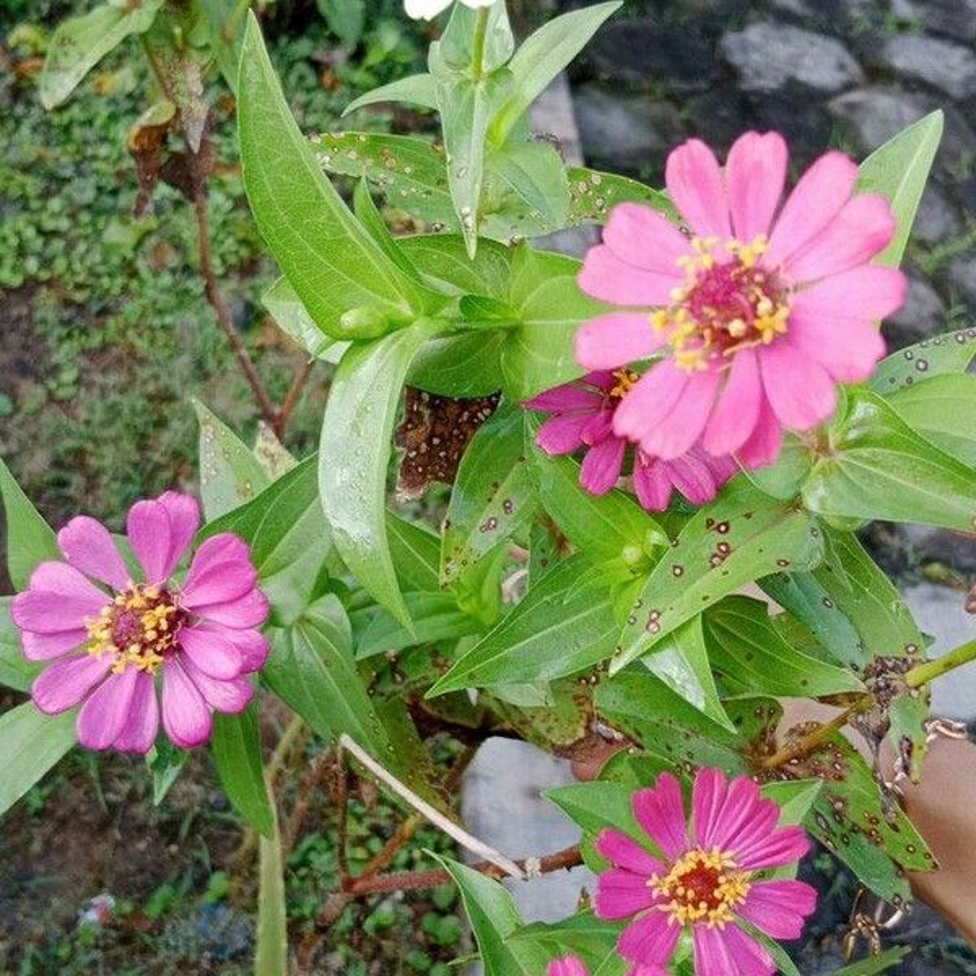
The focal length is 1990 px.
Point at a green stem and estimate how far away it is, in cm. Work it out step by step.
Pixel: (480, 43)
Opposite edges: (475, 80), (483, 7)
Size in the image = √((483 - 475)² + (80 - 7)²) = 73 px
Physical size ≈ 1.4 cm
Depth = focal length · physical size / size in the image = 1990 · 1.4 / 73 = 38.2 cm
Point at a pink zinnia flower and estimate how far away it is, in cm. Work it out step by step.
Pixel: (742, 298)
Opposite edges: (628, 435), (853, 161)
Size in the image = √((853 - 628)² + (435 - 161)²) = 355 px
Physical size ≈ 5.9 cm
Depth = focal length · physical size / size in the image = 1990 · 5.9 / 355 = 33.1 cm
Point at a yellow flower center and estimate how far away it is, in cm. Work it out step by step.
Pixel: (723, 303)
Opposite edges: (674, 355), (766, 241)
Size in the image = √((766 - 674)² + (355 - 241)²) = 146 px
Physical size ≈ 2.5 cm
Depth = focal length · physical size / size in the image = 1990 · 2.5 / 146 = 34.1 cm
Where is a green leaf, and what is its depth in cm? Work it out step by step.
Pixel: (306, 205)
Opposite edges: (248, 23), (358, 306)
Size in the image = √((358 - 248)² + (306 - 23)²) = 304 px
Physical size ≈ 5.6 cm
Depth = focal length · physical size / size in the image = 1990 · 5.6 / 304 = 36.7 cm
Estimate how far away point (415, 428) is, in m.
0.434
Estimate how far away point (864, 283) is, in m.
0.321
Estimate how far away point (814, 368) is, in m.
0.321
